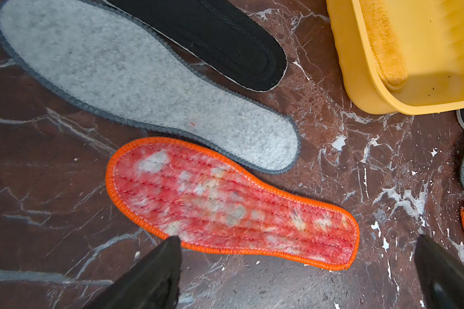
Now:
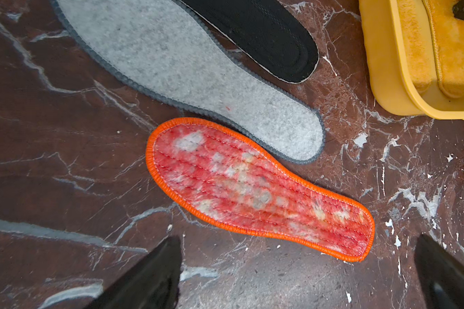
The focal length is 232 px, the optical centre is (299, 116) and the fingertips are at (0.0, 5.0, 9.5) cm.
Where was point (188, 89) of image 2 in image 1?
[149, 108]
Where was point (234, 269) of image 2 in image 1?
[210, 291]
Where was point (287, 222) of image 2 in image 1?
[265, 236]
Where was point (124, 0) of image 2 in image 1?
[75, 22]
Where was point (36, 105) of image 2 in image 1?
out of view
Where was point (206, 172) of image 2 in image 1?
[172, 192]
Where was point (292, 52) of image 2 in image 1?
[259, 60]
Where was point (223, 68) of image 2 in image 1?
[186, 83]
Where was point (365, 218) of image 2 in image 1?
[348, 223]
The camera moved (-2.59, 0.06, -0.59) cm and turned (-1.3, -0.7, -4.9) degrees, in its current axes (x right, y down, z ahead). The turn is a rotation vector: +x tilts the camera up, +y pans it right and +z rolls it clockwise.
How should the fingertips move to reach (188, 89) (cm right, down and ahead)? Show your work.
Match in image 1: (149, 108)
Lens distortion: small
With the camera's turn undone = (149, 108) rotated by (1.3, 0.7, 4.9) degrees = (154, 90)
Shift in x = 154 − 188 = -34 px
Pixels from centre = 154 − 299 = -145 px
Depth = (focal length × move right − pixels from centre × move ahead) / shift = (232 × (-2.59) − (-145) × (-0.59)) / (-34) = (-600.88 − 85.55) / (-34) = -686.43 / (-34) = 20.2 cm
Right of the camera ≈ -9.7 cm
Down from the camera ≈ -2.2 cm
From the fingertips = (right, down, depth) − fingertips = (-9.7, -2.2, 20.2) − (0.0, 5.0, 9.5) = (-9.7, -7.2, 10.7) cm
Between the fingers? no
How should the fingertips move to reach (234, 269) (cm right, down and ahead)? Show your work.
Match in image 1: (210, 291)
Lens distortion: small
With the camera's turn undone = (210, 291) rotated by (1.3, 0.7, 4.9) degrees = (201, 274)
Shift in x = 201 − 234 = -33 px
Pixels from centre = 201 − 299 = -98 px
Depth = (focal length × move right − pixels from centre × move ahead) / shift = (232 × (-2.59) − (-98) × (-0.59)) / (-33) = (-600.88 − 57.82) / (-33) = -658.7 / (-33) = 20.0 cm
Right of the camera ≈ -5.6 cm
Down from the camera ≈ 12.3 cm
From the fingertips = (right, down, depth) − fingertips = (-5.6, 12.3, 20.0) − (0.0, 5.0, 9.5) = (-5.6, 7.3, 10.5) cm
Between the fingers? no
